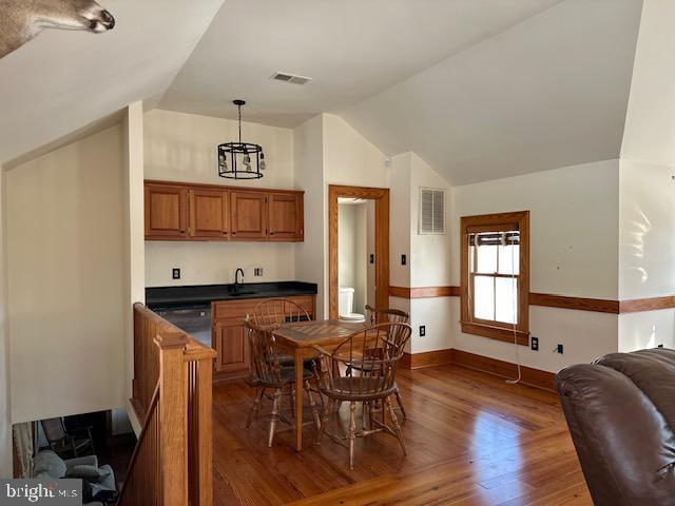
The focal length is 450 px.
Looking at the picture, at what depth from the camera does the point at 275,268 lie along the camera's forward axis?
586cm

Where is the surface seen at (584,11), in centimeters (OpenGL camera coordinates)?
(160, 157, -294)

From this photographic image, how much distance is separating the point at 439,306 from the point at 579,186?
210 cm

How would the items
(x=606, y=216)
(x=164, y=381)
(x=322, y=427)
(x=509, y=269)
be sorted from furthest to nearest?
(x=509, y=269) > (x=606, y=216) > (x=322, y=427) > (x=164, y=381)

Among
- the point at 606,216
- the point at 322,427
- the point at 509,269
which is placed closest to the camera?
the point at 322,427

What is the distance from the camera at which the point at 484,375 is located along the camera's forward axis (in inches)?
200

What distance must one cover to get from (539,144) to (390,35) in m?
1.82

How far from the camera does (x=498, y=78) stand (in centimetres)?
379

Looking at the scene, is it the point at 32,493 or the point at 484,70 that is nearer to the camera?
the point at 32,493

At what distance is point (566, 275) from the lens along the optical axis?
433 centimetres

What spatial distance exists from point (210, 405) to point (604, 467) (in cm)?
161

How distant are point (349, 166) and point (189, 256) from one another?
7.16 feet

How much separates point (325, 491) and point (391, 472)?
47cm

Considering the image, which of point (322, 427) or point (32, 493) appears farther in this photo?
point (322, 427)

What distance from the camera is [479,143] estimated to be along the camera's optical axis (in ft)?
15.3

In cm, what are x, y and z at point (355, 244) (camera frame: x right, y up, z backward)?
(34, 17, -846)

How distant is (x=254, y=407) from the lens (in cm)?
364

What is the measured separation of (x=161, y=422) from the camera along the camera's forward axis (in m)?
2.05

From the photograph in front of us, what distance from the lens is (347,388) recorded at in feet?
10.3

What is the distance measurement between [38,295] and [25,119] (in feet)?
7.30

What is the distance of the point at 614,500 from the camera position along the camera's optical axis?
4.32 feet

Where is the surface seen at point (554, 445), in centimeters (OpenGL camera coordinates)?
(155, -137, -324)

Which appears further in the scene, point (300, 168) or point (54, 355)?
point (300, 168)
